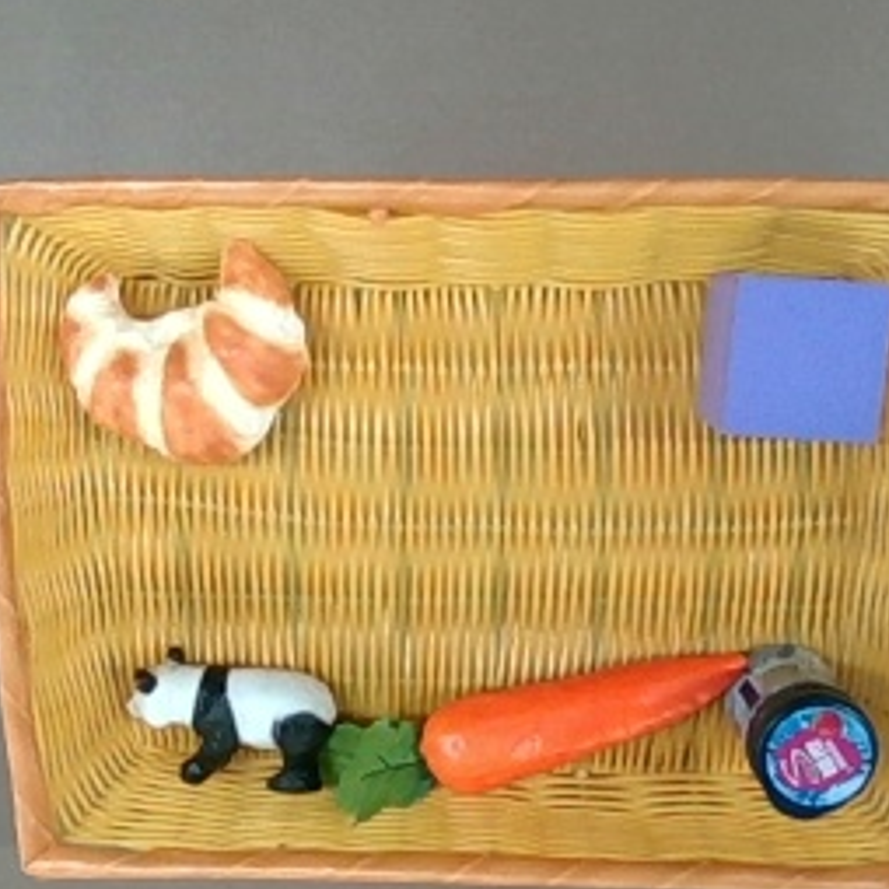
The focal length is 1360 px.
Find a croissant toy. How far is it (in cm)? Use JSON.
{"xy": [197, 379], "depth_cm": 54.4}
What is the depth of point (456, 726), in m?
0.578
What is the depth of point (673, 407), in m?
0.581
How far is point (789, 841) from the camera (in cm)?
56.9
